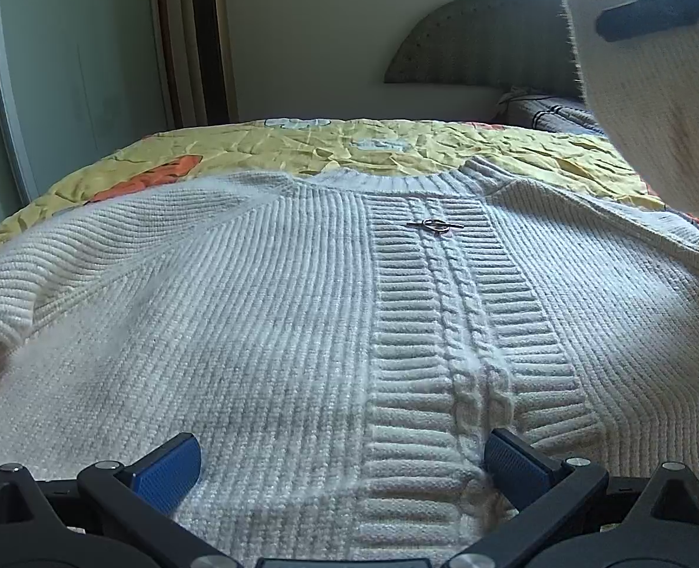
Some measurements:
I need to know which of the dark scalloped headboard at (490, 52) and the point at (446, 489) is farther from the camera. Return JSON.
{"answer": "dark scalloped headboard at (490, 52)"}
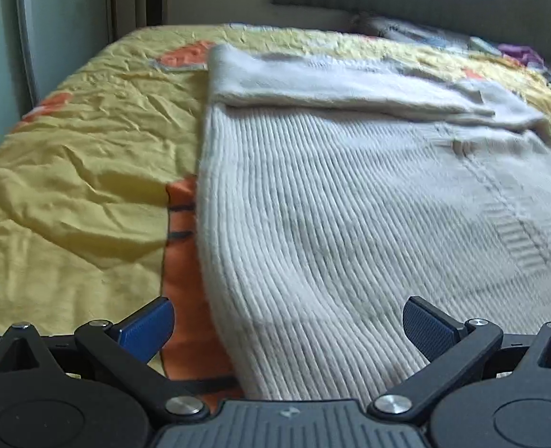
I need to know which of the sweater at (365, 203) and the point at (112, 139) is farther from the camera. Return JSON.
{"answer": "point at (112, 139)"}
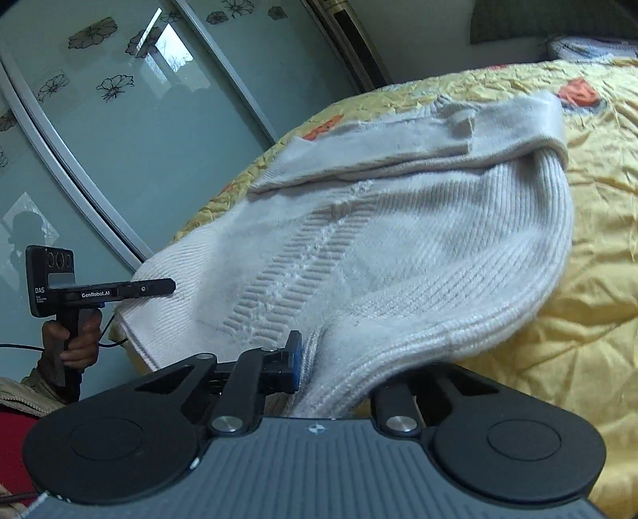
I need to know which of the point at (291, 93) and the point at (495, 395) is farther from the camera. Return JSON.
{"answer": "point at (291, 93)"}
